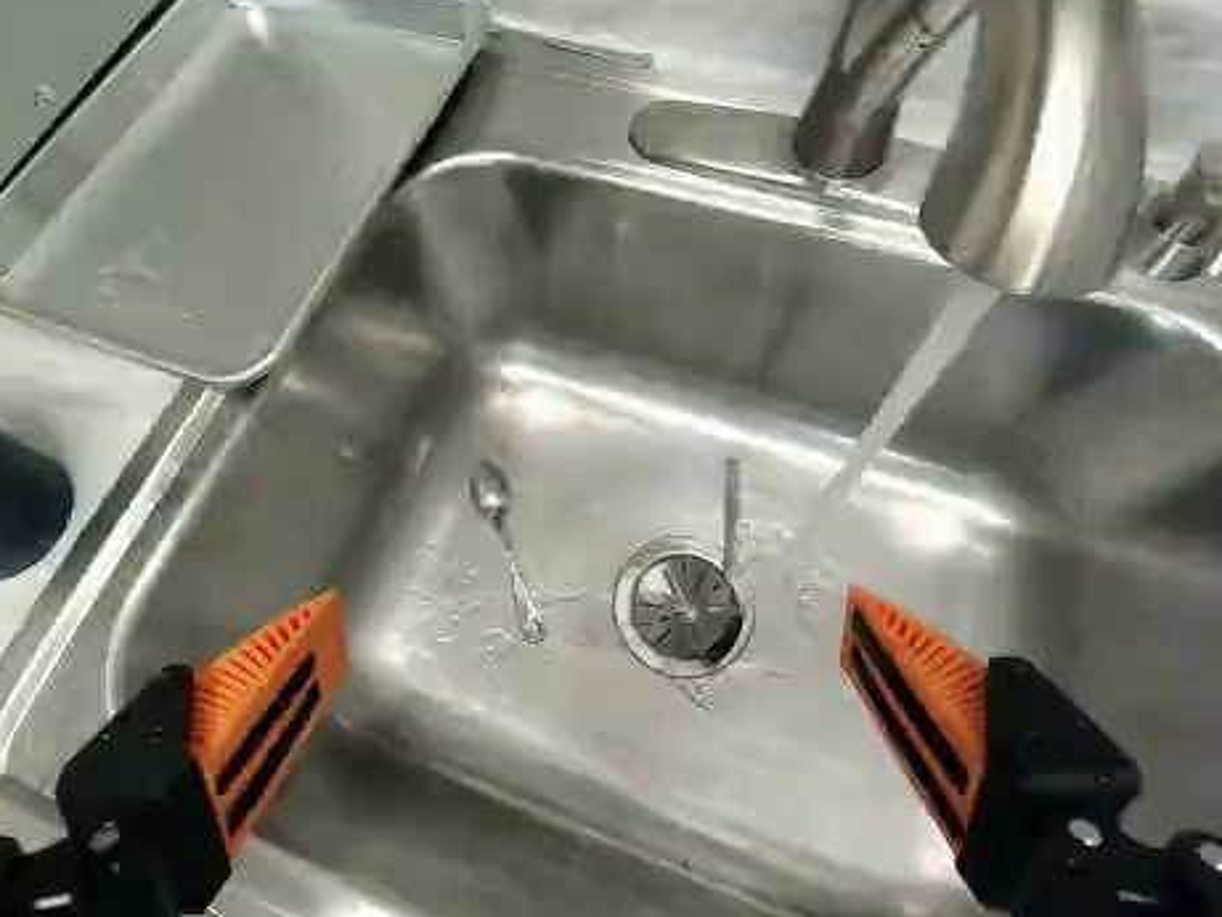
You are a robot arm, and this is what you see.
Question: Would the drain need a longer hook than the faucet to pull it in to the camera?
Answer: yes

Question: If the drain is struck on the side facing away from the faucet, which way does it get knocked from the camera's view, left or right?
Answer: right

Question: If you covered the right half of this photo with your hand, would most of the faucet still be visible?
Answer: no

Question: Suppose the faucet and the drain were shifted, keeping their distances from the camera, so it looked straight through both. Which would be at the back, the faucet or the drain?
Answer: the drain

